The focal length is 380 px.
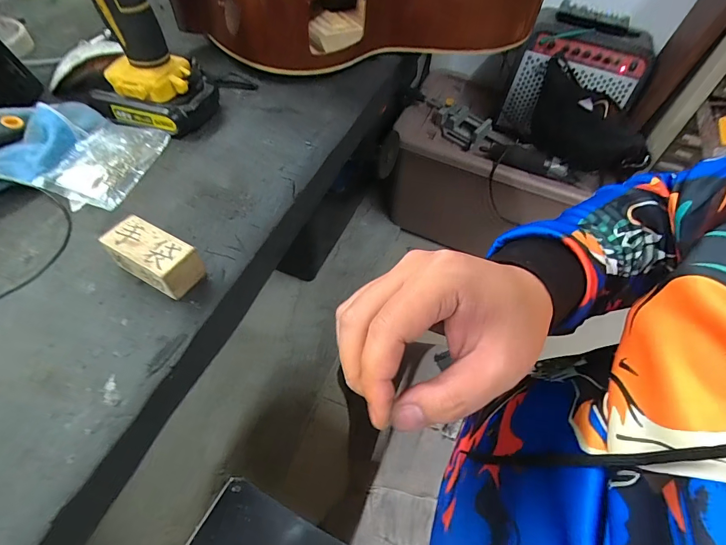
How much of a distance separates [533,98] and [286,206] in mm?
886

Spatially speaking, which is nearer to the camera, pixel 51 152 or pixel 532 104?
pixel 51 152

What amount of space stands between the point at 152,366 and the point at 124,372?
16 mm

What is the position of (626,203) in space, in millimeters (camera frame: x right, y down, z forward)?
(205, -53, 298)

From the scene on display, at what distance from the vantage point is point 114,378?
236 mm

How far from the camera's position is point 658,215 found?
295 millimetres

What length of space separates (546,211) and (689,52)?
407 millimetres

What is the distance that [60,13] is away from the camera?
0.52 meters

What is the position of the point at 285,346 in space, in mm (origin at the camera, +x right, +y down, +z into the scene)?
(-206, 197, 1025)

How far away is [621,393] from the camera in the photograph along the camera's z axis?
217 mm

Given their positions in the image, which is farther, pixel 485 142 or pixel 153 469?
pixel 485 142

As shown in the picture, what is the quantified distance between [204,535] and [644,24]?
117.6 centimetres

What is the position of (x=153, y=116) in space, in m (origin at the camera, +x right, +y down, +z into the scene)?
(-0.200, -0.149, 0.365)

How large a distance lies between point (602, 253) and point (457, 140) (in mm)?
853

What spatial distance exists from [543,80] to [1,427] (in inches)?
43.54

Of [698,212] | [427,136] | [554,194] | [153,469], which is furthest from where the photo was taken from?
[427,136]

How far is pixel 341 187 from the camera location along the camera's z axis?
862mm

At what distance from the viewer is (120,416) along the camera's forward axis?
22.6cm

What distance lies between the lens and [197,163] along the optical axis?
354 millimetres

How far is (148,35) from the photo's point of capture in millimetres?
338

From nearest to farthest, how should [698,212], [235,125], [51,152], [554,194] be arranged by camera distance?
[698,212] → [51,152] → [235,125] → [554,194]

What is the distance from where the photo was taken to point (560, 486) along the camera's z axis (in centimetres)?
21.7
